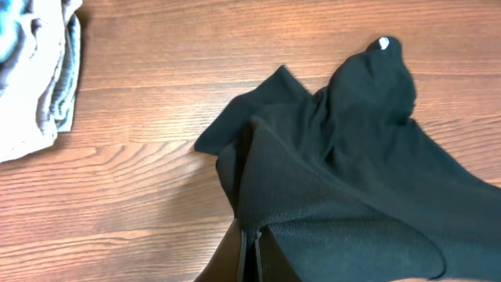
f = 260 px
Of two statements, 'the beige garment near (30,70) is left of the centre' and 'the beige garment near (30,70) is right of the centre', which is false, the second or the first?
the second
Would cropping away the right half of this picture keep the part of the beige garment near (30,70) in view?
yes
For the shortest reach from an image edge to the fabric near (376,212), should the arm enter from the left or right edge?
right
Ignoring the half of the frame that the part of the fabric near (376,212) is missing from, which half remains to look at, right or left?
right
